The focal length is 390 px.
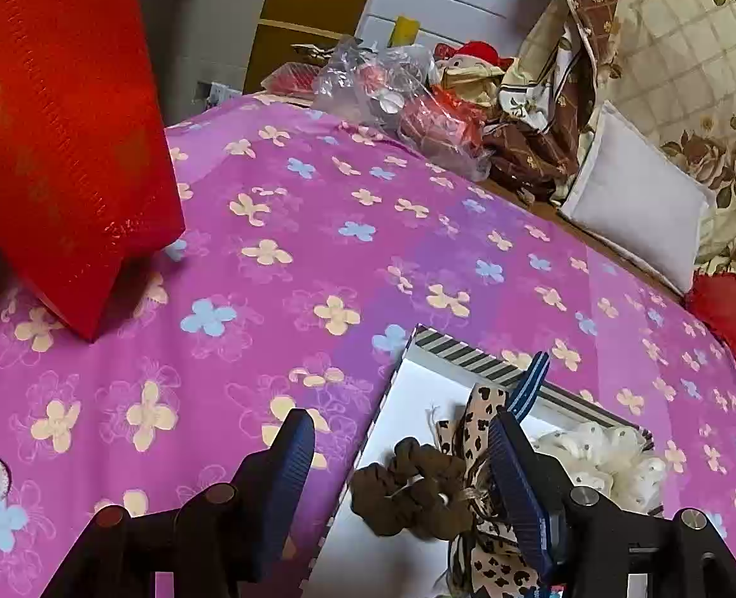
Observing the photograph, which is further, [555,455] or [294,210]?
[294,210]

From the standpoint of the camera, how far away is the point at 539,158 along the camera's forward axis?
74.5cm

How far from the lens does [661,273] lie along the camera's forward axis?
72.7 cm

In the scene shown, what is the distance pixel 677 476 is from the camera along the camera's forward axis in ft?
0.87

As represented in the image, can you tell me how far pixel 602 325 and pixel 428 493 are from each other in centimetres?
36.0

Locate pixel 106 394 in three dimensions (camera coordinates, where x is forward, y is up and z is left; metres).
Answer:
(0.197, -0.055, 0.162)

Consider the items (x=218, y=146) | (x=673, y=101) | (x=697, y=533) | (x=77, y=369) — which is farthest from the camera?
(x=673, y=101)

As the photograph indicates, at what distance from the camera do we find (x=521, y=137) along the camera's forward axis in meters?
0.76

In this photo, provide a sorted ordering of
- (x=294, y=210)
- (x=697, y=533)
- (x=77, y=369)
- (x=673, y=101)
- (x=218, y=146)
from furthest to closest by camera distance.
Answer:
(x=673, y=101) → (x=218, y=146) → (x=294, y=210) → (x=77, y=369) → (x=697, y=533)

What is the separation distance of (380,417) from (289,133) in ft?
1.44

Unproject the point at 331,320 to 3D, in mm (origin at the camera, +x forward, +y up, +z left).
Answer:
(305, -16, 28)

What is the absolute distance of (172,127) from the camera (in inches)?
19.39

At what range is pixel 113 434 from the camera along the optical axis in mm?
182

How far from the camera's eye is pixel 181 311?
0.871 ft

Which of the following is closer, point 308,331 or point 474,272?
point 308,331

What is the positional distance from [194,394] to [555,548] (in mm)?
217

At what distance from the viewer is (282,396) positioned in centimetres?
24.1

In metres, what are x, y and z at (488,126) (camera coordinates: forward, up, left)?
(0.782, 0.388, -0.260)

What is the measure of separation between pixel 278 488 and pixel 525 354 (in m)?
0.30

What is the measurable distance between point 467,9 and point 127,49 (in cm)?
101.3

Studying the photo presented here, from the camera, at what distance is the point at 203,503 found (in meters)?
0.07

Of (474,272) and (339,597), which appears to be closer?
(339,597)

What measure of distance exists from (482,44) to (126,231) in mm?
993
